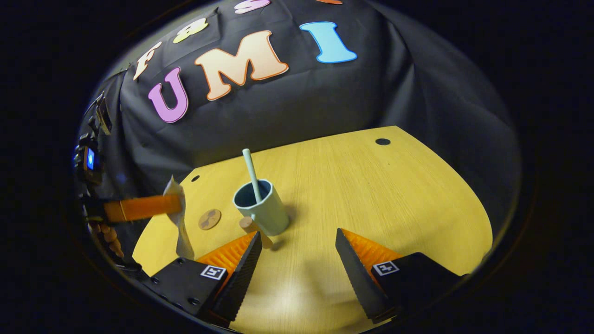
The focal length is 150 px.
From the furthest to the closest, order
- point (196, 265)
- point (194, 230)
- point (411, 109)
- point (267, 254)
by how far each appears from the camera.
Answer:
point (411, 109) → point (194, 230) → point (267, 254) → point (196, 265)

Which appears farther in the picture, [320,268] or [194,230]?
[194,230]

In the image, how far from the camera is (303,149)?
0.553 meters

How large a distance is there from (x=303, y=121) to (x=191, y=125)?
1.799 feet

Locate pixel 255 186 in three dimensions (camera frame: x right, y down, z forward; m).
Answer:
(-0.075, 0.031, 0.258)

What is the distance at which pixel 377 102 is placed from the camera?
1.595 ft

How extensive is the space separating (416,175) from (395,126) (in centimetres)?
36.0

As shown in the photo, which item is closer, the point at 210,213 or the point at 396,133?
the point at 210,213

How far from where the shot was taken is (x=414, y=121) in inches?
19.15

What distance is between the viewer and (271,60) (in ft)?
1.334

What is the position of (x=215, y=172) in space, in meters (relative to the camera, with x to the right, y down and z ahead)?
(-0.378, 0.010, 0.607)

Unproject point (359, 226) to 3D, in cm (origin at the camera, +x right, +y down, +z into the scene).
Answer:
(10.6, 10.8, 22.5)

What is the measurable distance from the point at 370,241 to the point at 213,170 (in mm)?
704

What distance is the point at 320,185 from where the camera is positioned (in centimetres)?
35.3

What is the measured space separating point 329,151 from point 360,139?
5.30 inches

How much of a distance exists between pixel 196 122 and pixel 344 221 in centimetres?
75.7

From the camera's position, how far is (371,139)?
1.556 ft

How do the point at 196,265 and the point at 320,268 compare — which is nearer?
the point at 196,265

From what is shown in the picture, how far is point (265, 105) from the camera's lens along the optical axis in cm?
52.7

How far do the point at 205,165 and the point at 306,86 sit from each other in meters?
0.687

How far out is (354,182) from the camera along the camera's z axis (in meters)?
0.325

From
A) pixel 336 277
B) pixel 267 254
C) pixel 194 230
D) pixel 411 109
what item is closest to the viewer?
pixel 336 277

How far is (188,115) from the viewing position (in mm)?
526
